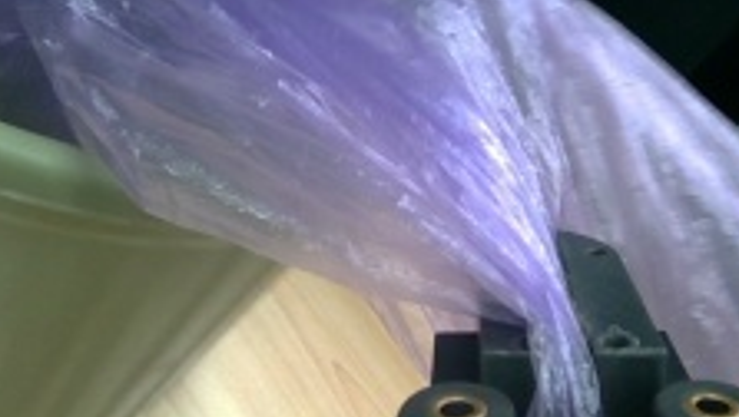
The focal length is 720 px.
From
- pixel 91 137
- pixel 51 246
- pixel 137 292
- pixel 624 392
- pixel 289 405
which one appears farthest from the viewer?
pixel 289 405

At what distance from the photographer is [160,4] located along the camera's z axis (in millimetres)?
142

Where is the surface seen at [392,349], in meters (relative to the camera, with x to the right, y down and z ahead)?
(0.014, 0.079, 0.405)

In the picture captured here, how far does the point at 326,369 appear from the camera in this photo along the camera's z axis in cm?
37.7

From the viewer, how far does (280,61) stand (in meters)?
0.12

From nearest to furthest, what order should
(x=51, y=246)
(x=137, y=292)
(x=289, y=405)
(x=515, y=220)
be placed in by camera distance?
(x=515, y=220), (x=51, y=246), (x=137, y=292), (x=289, y=405)

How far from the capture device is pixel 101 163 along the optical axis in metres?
0.12

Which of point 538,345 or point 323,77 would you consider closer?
point 538,345

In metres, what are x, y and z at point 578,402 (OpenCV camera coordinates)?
(0.023, 0.022, 0.078)

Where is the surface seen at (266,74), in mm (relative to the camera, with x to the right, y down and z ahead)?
(-16, -21, 119)

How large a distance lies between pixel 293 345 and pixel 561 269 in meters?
0.30

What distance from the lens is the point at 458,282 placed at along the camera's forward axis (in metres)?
0.09

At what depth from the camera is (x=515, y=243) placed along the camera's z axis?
9.3 centimetres

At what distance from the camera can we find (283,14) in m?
0.14

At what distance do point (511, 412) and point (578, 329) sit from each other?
1.9cm

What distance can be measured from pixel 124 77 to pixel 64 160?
0.058ft

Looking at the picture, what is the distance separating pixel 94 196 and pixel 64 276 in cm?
5.2

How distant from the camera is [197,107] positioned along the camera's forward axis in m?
0.12

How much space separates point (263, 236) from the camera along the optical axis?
0.332ft

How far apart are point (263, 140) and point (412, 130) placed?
0.02 m

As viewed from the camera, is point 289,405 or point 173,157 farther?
point 289,405

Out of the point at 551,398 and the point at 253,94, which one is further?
the point at 253,94

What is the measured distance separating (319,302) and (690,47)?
1.48m
